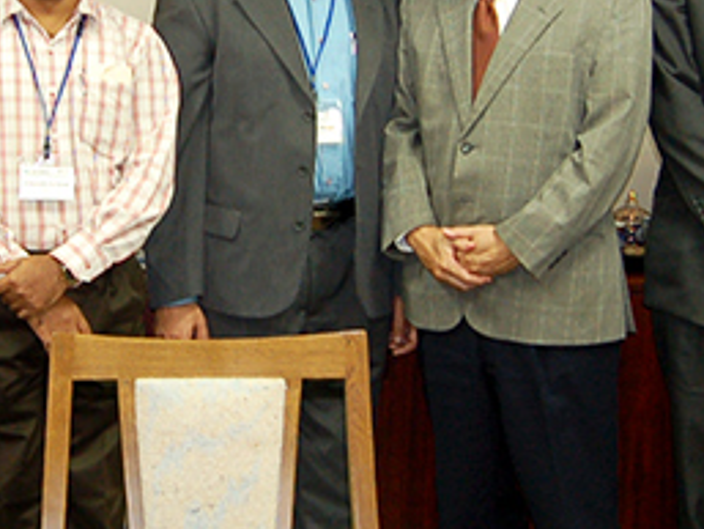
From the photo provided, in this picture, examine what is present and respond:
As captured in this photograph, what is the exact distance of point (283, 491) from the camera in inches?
90.2

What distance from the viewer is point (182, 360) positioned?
2.29 meters

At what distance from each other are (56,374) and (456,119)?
122 centimetres

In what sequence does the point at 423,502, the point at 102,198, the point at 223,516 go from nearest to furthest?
the point at 223,516
the point at 102,198
the point at 423,502

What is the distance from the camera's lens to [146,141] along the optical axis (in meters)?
3.14

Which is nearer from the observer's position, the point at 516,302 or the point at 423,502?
the point at 516,302

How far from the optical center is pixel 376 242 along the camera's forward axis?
3.29m

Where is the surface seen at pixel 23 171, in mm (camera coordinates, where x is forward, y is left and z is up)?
(3024, 666, 188)

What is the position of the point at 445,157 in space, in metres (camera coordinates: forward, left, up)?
(3.18, -0.19, 0.22)

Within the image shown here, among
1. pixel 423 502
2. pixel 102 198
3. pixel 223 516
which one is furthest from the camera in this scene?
pixel 423 502

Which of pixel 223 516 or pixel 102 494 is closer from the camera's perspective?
pixel 223 516

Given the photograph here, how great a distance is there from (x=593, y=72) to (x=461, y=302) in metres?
0.54

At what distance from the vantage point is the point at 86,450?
3148mm

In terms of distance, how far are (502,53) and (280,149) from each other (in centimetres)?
50

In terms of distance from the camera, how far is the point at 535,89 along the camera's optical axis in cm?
312

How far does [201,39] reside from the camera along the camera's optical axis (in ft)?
10.6

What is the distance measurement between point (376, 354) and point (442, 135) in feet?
1.71

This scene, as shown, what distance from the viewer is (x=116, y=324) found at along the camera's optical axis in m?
3.16

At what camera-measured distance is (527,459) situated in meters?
3.22

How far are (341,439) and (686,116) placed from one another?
991 millimetres

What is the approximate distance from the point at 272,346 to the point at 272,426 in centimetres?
12

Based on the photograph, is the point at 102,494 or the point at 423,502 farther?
the point at 423,502

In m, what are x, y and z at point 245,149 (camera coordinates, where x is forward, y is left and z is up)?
(3.21, 0.23, 0.24)
